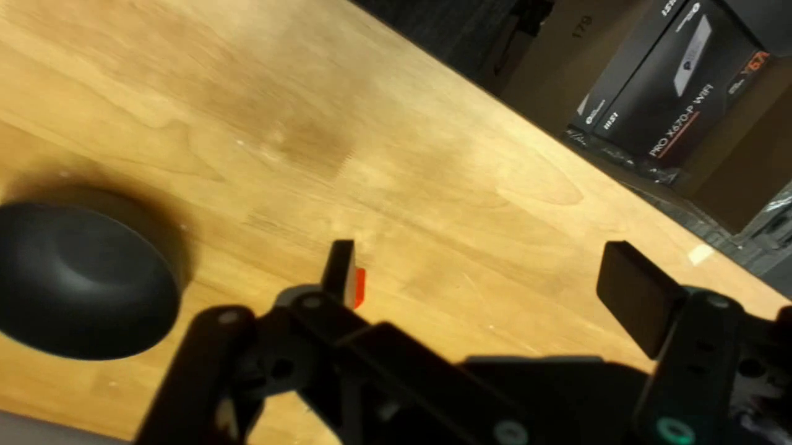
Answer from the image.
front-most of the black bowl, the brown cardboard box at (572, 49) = The black bowl.
